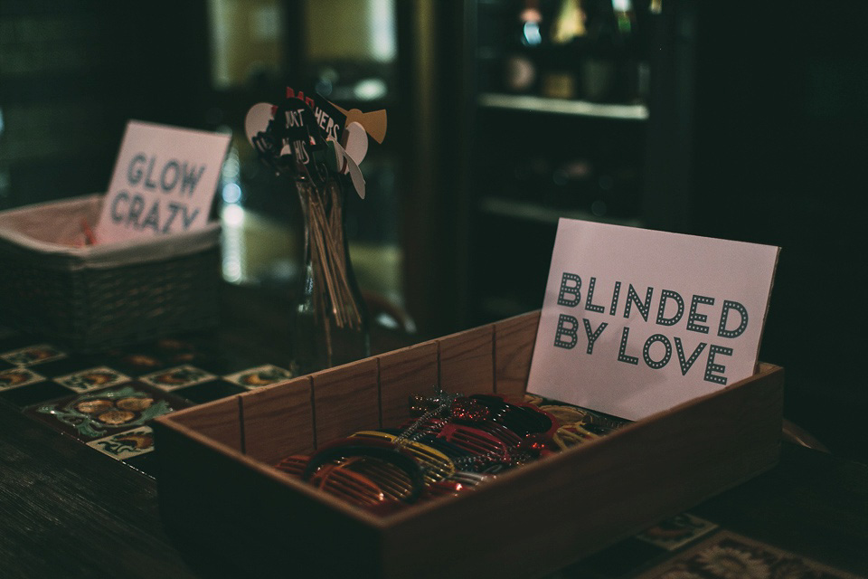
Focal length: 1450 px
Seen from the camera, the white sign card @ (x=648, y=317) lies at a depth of 114 centimetres.
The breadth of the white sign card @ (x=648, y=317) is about 19 centimetres.
